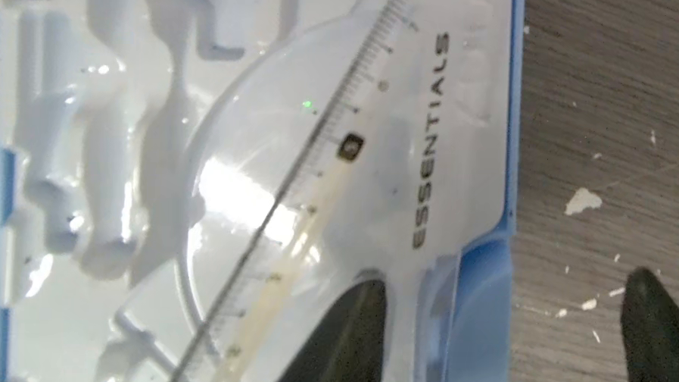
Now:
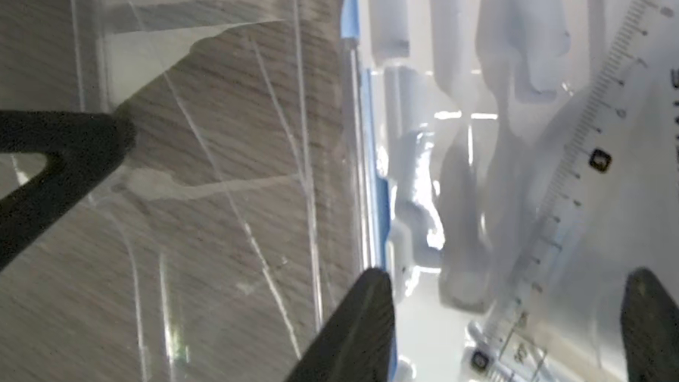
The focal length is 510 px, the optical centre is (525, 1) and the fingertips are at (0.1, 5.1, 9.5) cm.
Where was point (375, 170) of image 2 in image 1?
out of view
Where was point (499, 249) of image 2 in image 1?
[161, 225]
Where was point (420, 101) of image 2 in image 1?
[68, 55]
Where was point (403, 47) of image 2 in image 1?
out of view
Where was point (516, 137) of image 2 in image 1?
[193, 96]
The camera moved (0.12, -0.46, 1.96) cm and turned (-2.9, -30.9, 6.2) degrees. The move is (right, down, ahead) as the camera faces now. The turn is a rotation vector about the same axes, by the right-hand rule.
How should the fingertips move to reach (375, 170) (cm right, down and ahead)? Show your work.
Same point in image 1: out of view, so can't triangulate
Estimated depth ~ 11.8 cm
Right of the camera ~ -3.5 cm
Down from the camera ~ 3.6 cm
From the fingertips = (right, down, depth) - fingertips = (-3.5, 3.6, 11.8) - (0.1, 5.1, 9.5) = (-3.6, -1.5, 2.3) cm
Between the fingers? no
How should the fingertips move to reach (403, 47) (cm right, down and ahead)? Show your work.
Same point in image 1: out of view, so can't triangulate
Estimated depth ~ 11.2 cm
Right of the camera = (x - centre x) * depth / focal length = (403 - 525) * 11.2 / 510 = -2.7 cm
Down from the camera = (y - centre y) * depth / focal length = (47 - 1) * 11.2 / 510 = 1.0 cm
From the fingertips = (right, down, depth) - fingertips = (-2.7, 1.0, 11.2) - (0.1, 5.1, 9.5) = (-2.8, -4.1, 1.7) cm
Between the fingers? no
